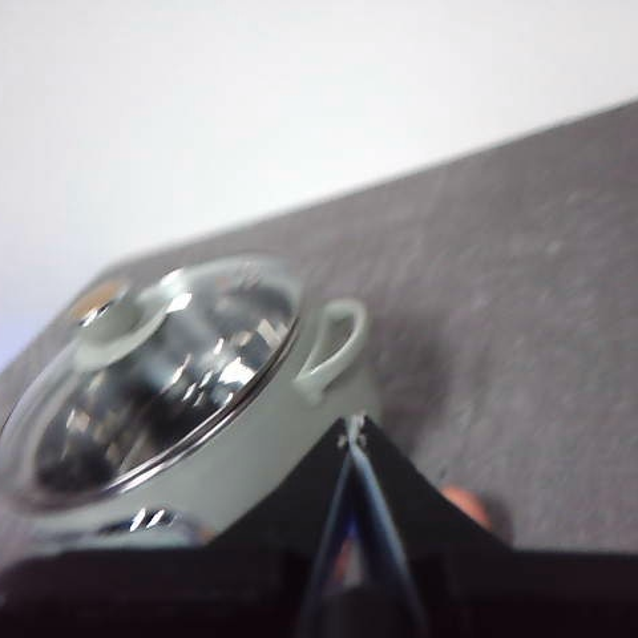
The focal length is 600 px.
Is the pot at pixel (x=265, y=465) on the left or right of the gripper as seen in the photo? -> left
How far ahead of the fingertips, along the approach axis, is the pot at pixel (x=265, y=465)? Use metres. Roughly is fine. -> 0.17
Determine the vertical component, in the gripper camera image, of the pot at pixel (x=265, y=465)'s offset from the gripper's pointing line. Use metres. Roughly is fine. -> down by 0.13
